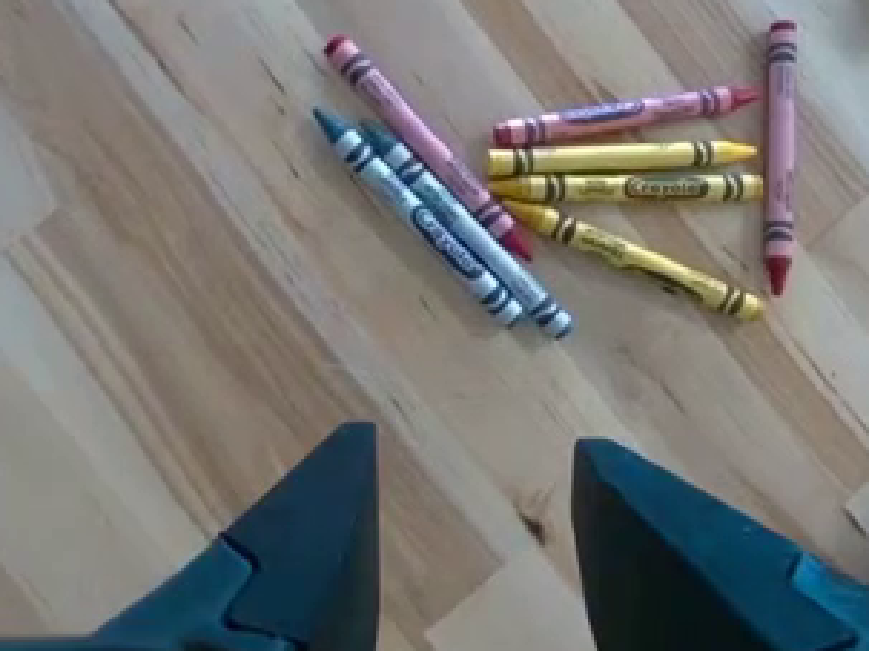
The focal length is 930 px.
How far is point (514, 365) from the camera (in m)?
0.296
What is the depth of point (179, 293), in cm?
28.0
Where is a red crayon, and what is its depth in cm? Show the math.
Pixel: (348, 55)
Opposite edges: (329, 39), (530, 256)
Size in the image = sqrt((530 - 329)^2 + (256 - 39)^2) = 296 px
Actual size ≈ 9.1 cm
Depth = focal length * actual size / size in the image = 930 * 9.1 / 296 = 28.6 cm
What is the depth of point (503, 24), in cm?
30.3
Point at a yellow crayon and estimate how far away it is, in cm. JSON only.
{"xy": [729, 299], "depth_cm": 30.2}
